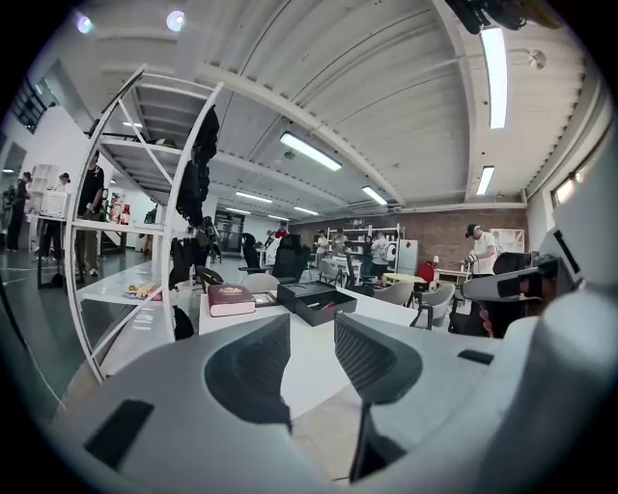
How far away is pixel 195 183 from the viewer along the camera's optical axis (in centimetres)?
61.3

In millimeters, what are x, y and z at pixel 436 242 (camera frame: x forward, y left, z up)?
(3530, -3695, 30)

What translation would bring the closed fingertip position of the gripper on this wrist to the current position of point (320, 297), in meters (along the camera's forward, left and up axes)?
(0.491, -0.028, -0.178)

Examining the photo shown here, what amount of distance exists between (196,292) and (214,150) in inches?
96.93

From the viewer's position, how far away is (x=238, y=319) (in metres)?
0.403

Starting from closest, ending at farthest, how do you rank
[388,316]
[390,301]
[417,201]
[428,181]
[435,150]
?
[388,316] < [390,301] < [435,150] < [428,181] < [417,201]

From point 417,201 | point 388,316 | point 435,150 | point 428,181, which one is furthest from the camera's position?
point 417,201

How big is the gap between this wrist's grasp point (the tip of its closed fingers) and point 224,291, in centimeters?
54.6

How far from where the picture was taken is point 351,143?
217.1 centimetres

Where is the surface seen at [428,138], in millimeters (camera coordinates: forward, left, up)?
(1588, -1798, 1629)

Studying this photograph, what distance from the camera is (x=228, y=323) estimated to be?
370mm

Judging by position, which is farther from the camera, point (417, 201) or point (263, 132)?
point (417, 201)

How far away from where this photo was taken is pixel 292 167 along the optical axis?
3199mm

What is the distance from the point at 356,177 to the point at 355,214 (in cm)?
211.9

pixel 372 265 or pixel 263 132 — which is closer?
pixel 263 132

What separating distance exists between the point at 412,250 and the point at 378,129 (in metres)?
3.282

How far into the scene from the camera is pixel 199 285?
7.945 ft

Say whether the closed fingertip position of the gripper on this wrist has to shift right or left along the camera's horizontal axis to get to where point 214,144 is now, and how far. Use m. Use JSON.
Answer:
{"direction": "left", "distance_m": 0.744}

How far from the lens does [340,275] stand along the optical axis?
305.8 centimetres

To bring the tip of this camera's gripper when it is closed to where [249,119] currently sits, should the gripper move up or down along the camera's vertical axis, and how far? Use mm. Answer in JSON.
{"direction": "up", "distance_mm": 1957}

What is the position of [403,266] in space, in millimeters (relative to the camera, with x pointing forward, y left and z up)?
(3785, -2638, -670)

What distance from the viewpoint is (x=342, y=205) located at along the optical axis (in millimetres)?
5022

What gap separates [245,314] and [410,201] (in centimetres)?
526.5

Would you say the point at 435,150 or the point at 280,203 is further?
the point at 280,203

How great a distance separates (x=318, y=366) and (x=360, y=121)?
254.4cm

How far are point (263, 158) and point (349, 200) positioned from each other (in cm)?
319.9

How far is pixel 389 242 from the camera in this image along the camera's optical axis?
3.618 m
